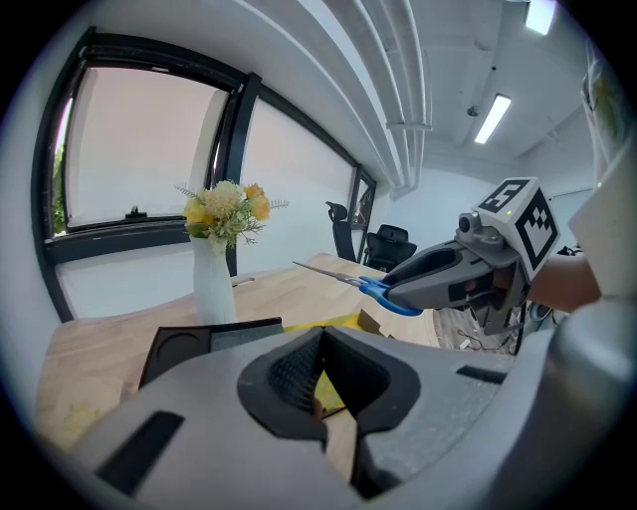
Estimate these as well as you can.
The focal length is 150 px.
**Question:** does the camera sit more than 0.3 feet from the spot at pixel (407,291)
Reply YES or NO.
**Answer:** YES

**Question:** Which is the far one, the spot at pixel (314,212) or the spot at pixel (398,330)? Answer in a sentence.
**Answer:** For the spot at pixel (314,212) versus the spot at pixel (398,330), the deeper object is the spot at pixel (314,212).

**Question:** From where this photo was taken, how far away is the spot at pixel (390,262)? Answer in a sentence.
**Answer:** The spot at pixel (390,262) lies at roughly 5.2 feet from the camera.

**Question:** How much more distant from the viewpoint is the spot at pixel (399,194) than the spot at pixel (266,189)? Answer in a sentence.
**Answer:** The camera's distance to the spot at pixel (399,194) is greater than its distance to the spot at pixel (266,189) by 7.4 feet.

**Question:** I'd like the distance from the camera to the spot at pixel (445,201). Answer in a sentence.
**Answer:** The depth of the spot at pixel (445,201) is 9.0 feet.

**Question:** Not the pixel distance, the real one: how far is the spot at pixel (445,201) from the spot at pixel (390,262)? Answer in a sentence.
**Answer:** The Euclidean distance from the spot at pixel (445,201) to the spot at pixel (390,262) measures 8.8 feet.

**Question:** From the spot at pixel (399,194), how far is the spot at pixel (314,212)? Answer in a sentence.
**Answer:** The actual distance between the spot at pixel (399,194) and the spot at pixel (314,212) is close to 9.2 feet.

